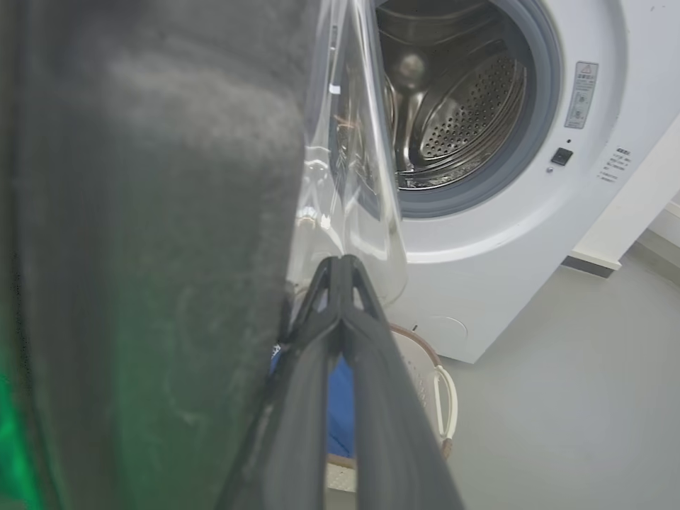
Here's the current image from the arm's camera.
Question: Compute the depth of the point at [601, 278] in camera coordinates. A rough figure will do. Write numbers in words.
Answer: One hundred twenty-seven centimetres

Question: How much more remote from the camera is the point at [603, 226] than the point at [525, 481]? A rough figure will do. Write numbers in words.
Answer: Fifty-five centimetres

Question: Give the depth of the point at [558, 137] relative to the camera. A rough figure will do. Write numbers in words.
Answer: Forty-six centimetres

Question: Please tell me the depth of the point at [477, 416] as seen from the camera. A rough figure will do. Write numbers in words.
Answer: Sixty-nine centimetres

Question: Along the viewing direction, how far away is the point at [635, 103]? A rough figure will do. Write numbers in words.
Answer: Forty-one centimetres

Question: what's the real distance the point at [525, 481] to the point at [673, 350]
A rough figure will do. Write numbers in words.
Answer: Eighty-three centimetres

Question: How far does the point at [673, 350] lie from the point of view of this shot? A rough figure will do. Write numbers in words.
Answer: One hundred three centimetres

